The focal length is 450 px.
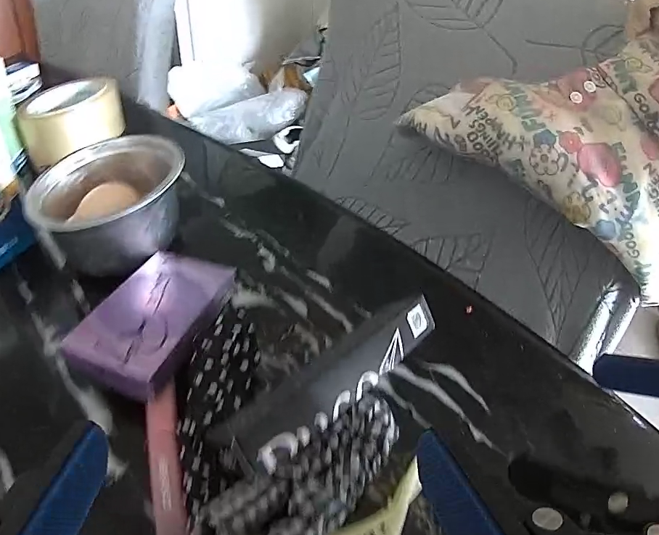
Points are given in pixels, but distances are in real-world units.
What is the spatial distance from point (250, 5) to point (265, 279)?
2048mm

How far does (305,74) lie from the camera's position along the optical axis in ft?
5.713

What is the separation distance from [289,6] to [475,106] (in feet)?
6.782

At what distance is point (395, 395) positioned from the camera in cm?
20.8

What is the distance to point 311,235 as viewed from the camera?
289 millimetres

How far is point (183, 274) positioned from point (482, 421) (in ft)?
0.565

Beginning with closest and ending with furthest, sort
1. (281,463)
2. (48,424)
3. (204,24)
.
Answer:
1. (281,463)
2. (48,424)
3. (204,24)

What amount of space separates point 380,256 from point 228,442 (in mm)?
166

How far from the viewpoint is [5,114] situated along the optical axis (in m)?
0.310

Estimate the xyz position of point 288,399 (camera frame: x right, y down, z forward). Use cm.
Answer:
(-1.4, 4.7, 15.5)

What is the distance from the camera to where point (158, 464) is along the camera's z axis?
15.8cm

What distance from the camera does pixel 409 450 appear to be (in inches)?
7.37

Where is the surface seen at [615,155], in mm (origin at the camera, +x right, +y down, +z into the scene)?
(208, -83, 266)

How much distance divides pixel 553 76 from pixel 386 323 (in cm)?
30.9

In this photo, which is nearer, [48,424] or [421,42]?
[48,424]

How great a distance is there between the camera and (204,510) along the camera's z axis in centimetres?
12.6

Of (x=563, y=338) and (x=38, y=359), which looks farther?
(x=563, y=338)

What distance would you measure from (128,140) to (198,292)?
12.8cm

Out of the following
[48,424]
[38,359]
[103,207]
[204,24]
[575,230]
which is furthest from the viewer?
[204,24]

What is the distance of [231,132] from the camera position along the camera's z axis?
1.704 m

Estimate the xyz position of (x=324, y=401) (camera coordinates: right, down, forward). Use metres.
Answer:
(-0.001, 0.050, 0.163)

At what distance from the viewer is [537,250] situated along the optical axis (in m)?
0.374

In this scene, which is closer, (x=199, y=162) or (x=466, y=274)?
(x=199, y=162)
